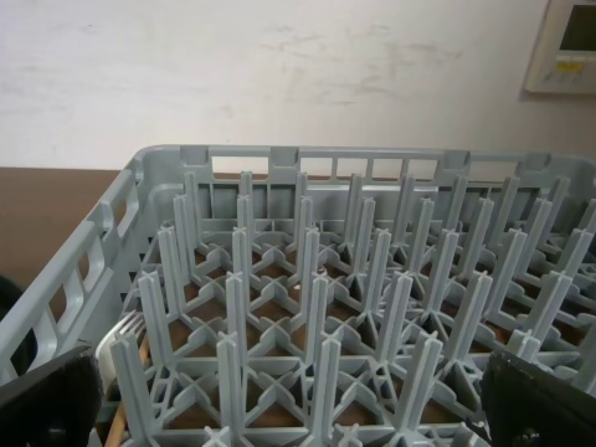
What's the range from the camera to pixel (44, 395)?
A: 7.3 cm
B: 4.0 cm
A
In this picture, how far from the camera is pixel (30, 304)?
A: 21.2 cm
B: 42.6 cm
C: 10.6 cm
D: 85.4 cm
A
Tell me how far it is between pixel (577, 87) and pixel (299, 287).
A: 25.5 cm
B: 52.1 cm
B
